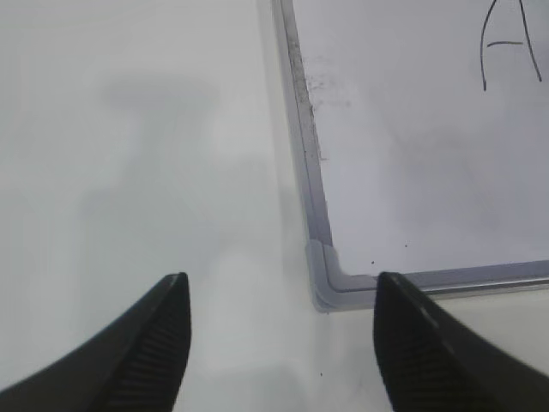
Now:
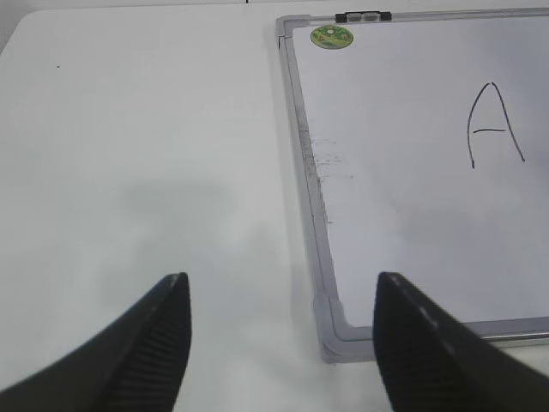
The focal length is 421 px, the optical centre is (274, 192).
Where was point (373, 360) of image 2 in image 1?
[368, 307]
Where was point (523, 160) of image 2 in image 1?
[540, 80]
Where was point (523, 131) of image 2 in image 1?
[542, 45]
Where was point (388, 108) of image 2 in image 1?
[391, 16]
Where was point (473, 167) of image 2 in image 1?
[484, 90]
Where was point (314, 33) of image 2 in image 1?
out of view
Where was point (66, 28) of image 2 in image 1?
out of view
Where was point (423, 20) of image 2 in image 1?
out of view
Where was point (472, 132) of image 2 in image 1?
[485, 46]
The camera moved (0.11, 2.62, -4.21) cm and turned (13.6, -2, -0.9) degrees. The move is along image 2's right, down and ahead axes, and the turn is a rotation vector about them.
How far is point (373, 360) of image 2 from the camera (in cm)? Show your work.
Same point in image 1: (368, 307)
Lens distortion: small
Corrected for the turn = (368, 307) rotated by (-13.6, 2, 0.9) degrees = (391, 428)
Disparity in y = 428 - 360 = 68 px
Pixels from centre = 428 - 192 = 236 px
Depth = (focal length * move down - pixels from centre * move ahead) / disparity = (421 * 2.62 - 236 * (-4.21)) / 68 = (1103.02 - (-993.56)) / 68 = 2096.58 / 68 = 30.8 cm
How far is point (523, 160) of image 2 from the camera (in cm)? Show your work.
Same point in image 1: (540, 80)
Lens distortion: small
Corrected for the turn = (540, 80) rotated by (-13.6, 2, 0.9) degrees = (553, 185)
Disparity in x = 553 - 523 = 30 px
Pixels from centre = 553 - 274 = 279 px
Depth = (focal length * move right - pixels from centre * move ahead) / disparity = (421 * 0.11 - 279 * (-4.21)) / 30 = (46.31 - (-1174.59)) / 30 = 1220.9 / 30 = 40.7 cm
